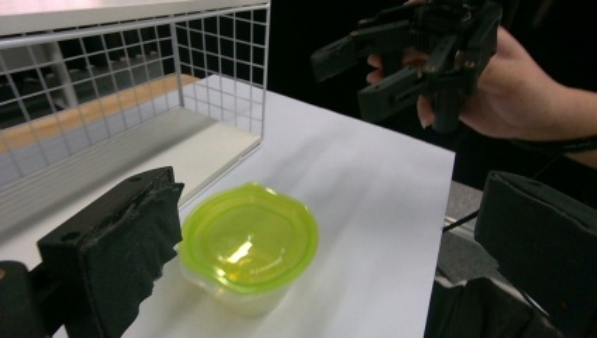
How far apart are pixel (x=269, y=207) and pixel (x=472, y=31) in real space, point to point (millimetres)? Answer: 204 millimetres
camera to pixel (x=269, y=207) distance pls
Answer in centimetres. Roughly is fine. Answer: 27 centimetres
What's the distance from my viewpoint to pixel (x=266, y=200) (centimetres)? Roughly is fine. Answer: 27 centimetres
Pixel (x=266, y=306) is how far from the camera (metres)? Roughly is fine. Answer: 0.26 metres
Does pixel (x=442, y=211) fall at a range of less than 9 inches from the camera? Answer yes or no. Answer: no
